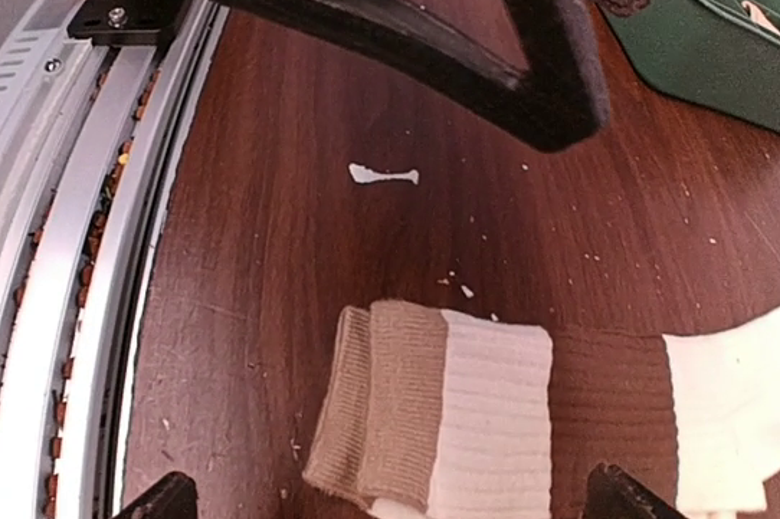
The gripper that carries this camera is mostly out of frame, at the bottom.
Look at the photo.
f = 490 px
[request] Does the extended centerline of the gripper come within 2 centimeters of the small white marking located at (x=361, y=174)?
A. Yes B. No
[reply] B. No
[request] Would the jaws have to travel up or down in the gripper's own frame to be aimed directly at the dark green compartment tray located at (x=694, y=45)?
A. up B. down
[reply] A. up
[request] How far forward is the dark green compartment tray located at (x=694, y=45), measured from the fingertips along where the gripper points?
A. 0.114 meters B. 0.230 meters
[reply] B. 0.230 meters
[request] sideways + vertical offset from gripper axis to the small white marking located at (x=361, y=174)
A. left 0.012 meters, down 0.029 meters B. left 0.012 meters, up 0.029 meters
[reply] B. left 0.012 meters, up 0.029 meters
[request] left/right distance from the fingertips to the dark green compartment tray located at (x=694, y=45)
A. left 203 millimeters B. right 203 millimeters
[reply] B. right 203 millimeters
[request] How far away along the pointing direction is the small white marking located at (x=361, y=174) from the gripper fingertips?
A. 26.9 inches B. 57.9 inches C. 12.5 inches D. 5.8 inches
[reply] D. 5.8 inches
